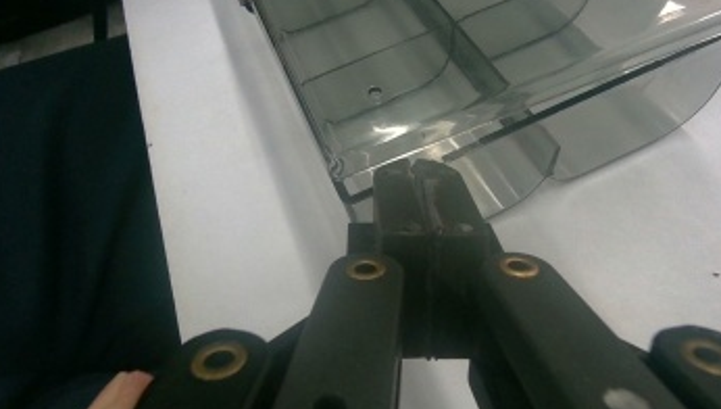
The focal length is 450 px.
Operator: How far into the scene is the box at (482,44), counting from the camera?
Robot: About 0.176 m.
Operator: The spot at pixel (84,86) and the spot at pixel (421,99): which one is nearer to the camera?
Robot: The spot at pixel (421,99).
Operator: Distance of the spot at pixel (84,86) relative to the box at (482,44)?
Robot: About 0.286 m.
Operator: How much extra depth does the spot at pixel (528,5) have over the spot at pixel (694,253)?
Robot: About 0.060 m.
Operator: Tell me if the spot at pixel (672,42) is beyond 0.054 m from the camera.
Robot: Yes.
Operator: So how far away from us is the spot at pixel (592,266) in this picture?
Robot: About 0.128 m.
Operator: Range to the spot at pixel (611,67)?
Robot: About 0.107 m.
